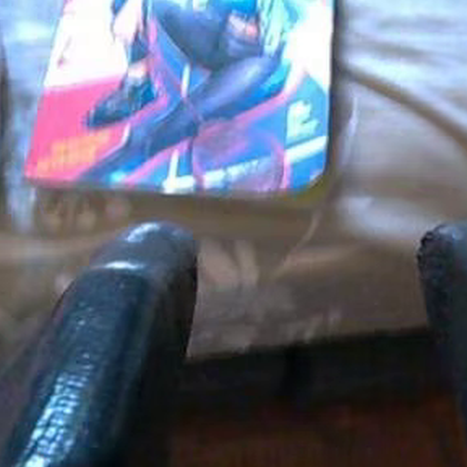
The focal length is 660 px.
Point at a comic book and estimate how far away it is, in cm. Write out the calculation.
Position in the image: (187, 80)
Opposite edges: (57, 28), (331, 41)
Apparent size = √((331 − 57)² + (41 − 28)²) = 274 px
True size ≈ 14.5 cm
Distance = focal length × true size ÷ apparent size = 660 × 14.5 ÷ 274 = 34.9 cm
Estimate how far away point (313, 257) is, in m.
0.35
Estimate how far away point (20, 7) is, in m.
0.35
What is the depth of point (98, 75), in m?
0.33
